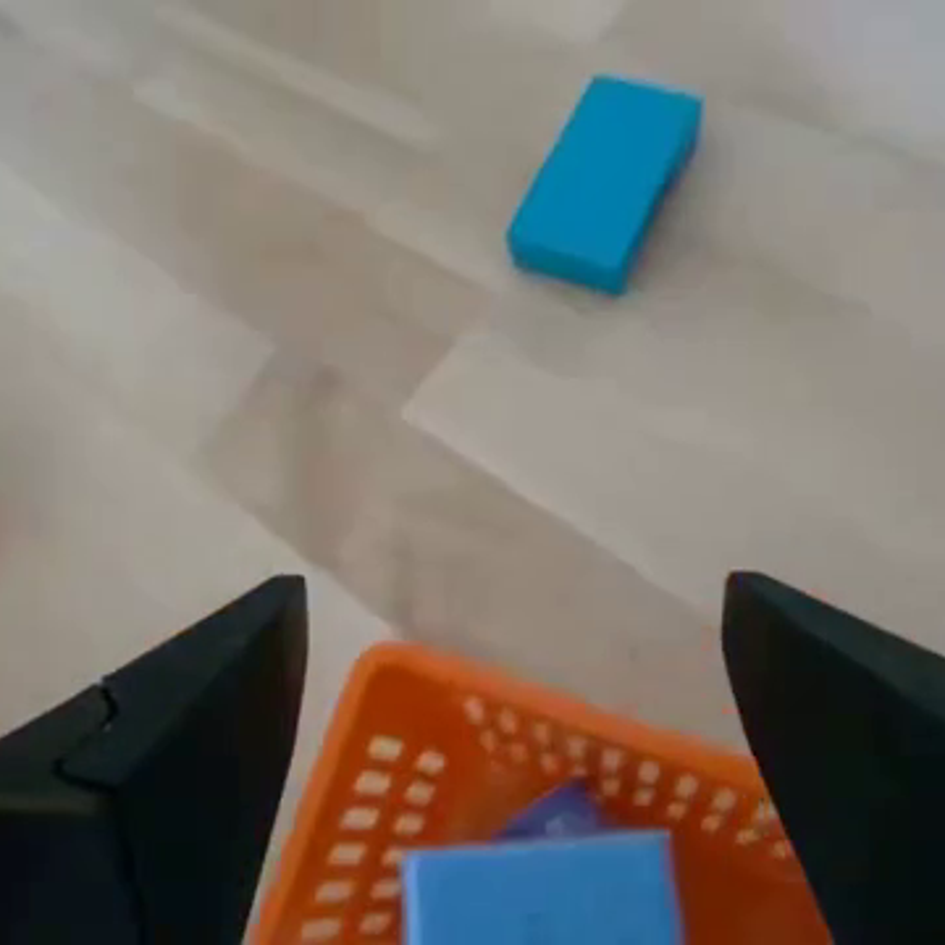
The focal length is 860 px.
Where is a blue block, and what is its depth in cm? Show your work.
Pixel: (620, 153)
Edge pixels: (559, 276), (651, 84)
Span in the image = sqrt((651 - 559)**2 + (276 - 84)**2) = 213 px
Physical span ~ 6.4 cm
Depth = focal length * physical span / span in the image = 860 * 6.4 / 213 = 25.8 cm
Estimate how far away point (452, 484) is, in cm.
23.3
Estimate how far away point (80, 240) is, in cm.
30.0
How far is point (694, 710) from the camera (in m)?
0.198
